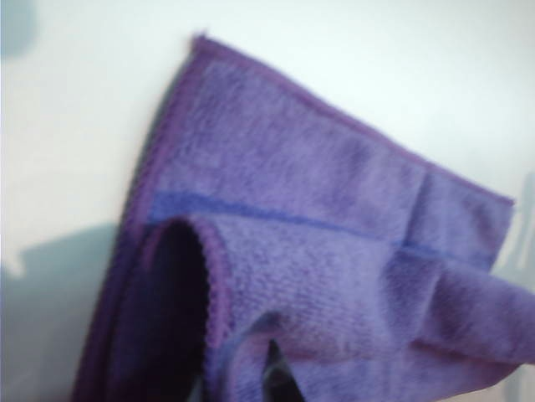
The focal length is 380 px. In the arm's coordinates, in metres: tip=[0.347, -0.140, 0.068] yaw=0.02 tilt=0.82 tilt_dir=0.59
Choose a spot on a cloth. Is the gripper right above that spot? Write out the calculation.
Cloth: pixel (281, 224)
Spot straight below the gripper: (233, 351)
Error right in the image: about 0.038 m
Error up in the image: about 0.026 m
Image right, in the arm's axes = (cos(yaw), sin(yaw)) = (cos(0.02), sin(0.02)) = (1.000, 0.020)
Image up, in the arm's axes = (-sin(yaw), cos(yaw)) = (-0.020, 1.000)
Move = error right * image right + error up * image up = 0.038 * (1.000, 0.020) + 0.026 * (-0.020, 1.000) = (0.037, 0.027) m
Goal = tip + move = (0.347, -0.140) + (0.037, 0.027) = (0.384, -0.113) m
Length of the move = sqrt(0.037^2 + 0.027^2) = 0.046 m
Lined up (within 0.02 m)? 0.046 >= 0.02, so no
